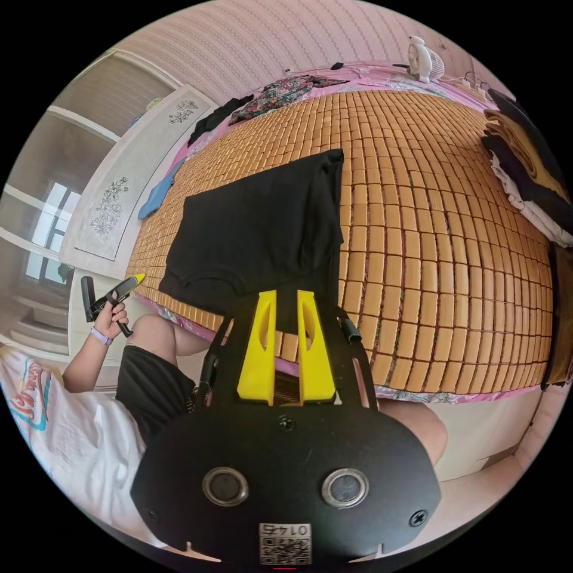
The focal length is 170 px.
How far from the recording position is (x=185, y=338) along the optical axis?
21.35 inches

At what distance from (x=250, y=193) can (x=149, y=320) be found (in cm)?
50.9

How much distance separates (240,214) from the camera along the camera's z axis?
32.7 cm

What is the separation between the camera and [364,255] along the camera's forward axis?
0.208 meters

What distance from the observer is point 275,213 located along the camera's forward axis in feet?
0.919

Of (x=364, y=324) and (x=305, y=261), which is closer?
(x=364, y=324)

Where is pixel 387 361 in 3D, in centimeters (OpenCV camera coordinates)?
(12.2, 8.4, 17.0)

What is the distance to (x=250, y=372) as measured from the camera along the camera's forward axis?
0.065 meters

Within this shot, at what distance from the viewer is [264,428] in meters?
0.042

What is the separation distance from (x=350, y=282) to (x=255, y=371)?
18.0cm

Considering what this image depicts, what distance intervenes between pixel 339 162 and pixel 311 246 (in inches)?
7.35

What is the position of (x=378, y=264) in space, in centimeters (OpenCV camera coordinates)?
(12.0, -3.5, 19.7)

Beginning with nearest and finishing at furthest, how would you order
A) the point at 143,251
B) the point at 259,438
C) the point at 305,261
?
the point at 259,438 → the point at 305,261 → the point at 143,251

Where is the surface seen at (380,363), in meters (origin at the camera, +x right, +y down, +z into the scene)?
(0.114, 0.087, 0.173)

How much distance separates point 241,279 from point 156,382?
0.343 meters

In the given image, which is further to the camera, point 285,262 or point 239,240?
point 239,240

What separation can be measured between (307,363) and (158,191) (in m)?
1.226

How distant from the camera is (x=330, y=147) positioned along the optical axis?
0.926 ft

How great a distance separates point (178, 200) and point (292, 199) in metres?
0.608

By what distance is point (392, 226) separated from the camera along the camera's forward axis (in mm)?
195

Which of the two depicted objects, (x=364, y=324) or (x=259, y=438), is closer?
(x=259, y=438)

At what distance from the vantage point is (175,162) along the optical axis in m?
0.872

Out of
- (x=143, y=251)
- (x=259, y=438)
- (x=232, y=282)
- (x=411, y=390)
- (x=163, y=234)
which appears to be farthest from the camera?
(x=143, y=251)
